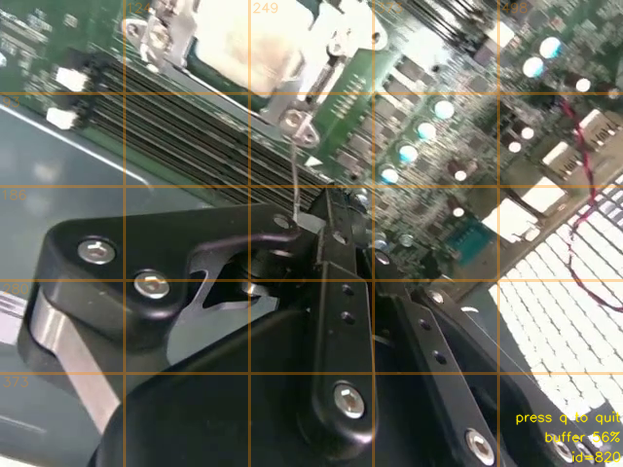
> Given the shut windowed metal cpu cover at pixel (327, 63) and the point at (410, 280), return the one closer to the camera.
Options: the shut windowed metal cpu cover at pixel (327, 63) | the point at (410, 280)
the shut windowed metal cpu cover at pixel (327, 63)
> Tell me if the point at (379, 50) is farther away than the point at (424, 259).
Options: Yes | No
No
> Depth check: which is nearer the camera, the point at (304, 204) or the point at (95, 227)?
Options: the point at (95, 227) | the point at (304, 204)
the point at (95, 227)
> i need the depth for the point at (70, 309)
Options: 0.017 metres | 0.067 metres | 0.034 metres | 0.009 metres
0.067 metres
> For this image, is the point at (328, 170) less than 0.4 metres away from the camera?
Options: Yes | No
Yes
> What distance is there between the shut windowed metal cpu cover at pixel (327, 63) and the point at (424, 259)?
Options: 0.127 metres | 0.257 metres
0.127 metres
